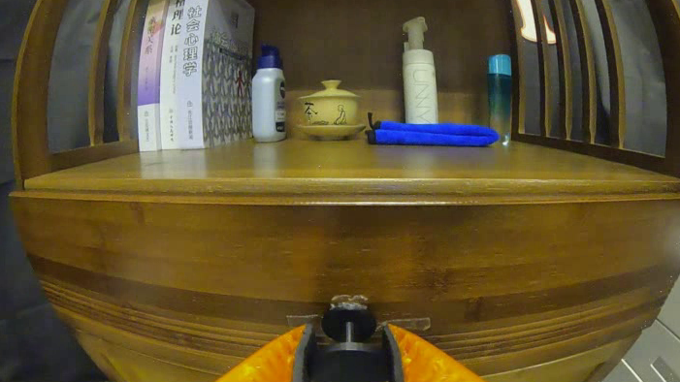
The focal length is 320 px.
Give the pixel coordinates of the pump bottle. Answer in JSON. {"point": [418, 76]}
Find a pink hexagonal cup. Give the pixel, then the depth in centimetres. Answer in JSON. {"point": null, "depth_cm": null}
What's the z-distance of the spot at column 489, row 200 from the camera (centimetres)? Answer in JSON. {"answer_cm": 14.9}
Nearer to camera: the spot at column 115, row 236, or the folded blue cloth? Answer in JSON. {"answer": "spot at column 115, row 236"}
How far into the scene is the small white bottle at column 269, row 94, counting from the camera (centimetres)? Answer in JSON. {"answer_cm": 36.4}
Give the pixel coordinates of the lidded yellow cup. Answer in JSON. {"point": [330, 111]}
